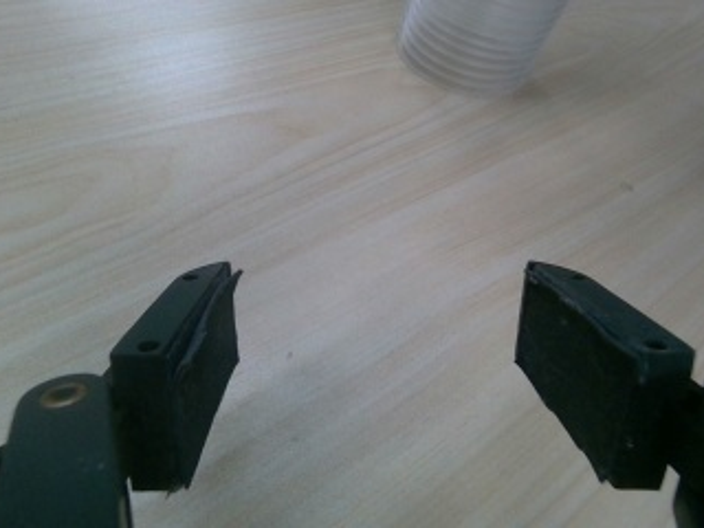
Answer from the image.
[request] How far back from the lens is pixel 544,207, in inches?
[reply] Approx. 8.0 in.
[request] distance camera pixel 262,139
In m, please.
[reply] Approx. 0.192 m.
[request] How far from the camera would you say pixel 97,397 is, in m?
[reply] Approx. 0.063 m.
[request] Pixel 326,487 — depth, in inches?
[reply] Approx. 5.0 in.
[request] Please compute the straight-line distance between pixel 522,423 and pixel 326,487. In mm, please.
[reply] Approx. 64 mm.
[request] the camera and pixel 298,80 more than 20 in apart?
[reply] Nope.
